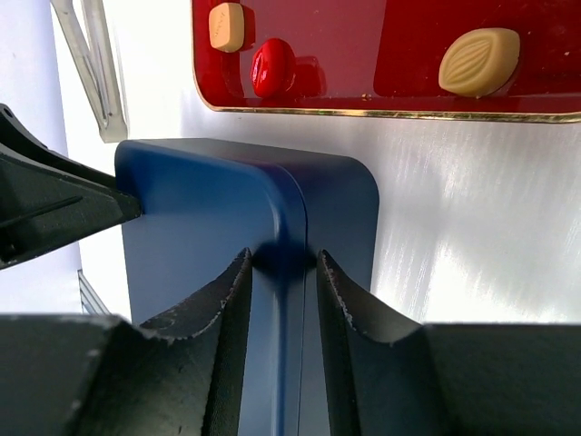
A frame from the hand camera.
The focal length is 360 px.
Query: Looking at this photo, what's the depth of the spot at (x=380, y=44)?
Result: Roughly 15.7 cm
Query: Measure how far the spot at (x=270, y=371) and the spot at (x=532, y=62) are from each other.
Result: Roughly 15.7 cm
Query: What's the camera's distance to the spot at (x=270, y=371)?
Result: Roughly 16.0 cm
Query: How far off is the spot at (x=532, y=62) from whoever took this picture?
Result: Roughly 11.9 cm
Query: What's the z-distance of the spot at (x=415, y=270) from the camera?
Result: Roughly 16.7 cm
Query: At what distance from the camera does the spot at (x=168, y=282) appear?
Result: Roughly 22.8 cm
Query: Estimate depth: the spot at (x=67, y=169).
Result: Roughly 26.0 cm
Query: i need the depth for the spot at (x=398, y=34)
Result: Roughly 15.1 cm
